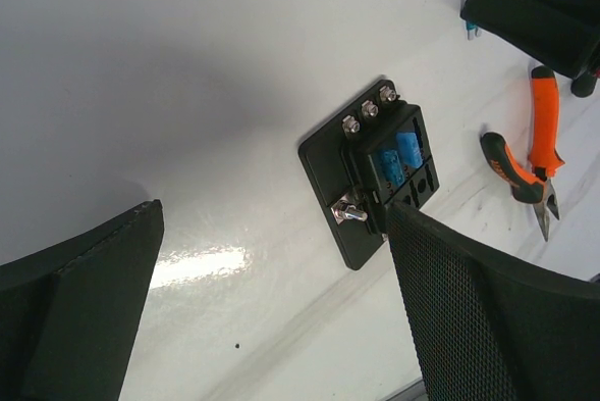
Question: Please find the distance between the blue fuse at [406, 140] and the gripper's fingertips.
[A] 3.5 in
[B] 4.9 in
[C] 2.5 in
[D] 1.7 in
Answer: [A]

